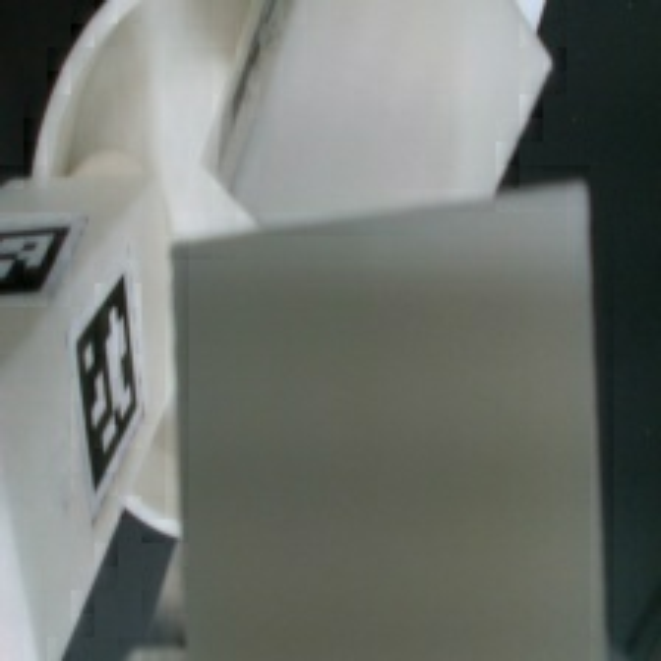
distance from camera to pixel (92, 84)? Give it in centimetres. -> 13.3 centimeters
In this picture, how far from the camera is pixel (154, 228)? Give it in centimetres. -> 12.2 centimeters
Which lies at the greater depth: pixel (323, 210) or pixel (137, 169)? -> Pixel (137, 169)
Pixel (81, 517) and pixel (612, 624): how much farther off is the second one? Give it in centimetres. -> 15.5 centimeters
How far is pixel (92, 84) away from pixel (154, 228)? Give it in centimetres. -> 3.4 centimeters
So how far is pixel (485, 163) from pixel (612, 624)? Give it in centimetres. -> 23.3 centimeters
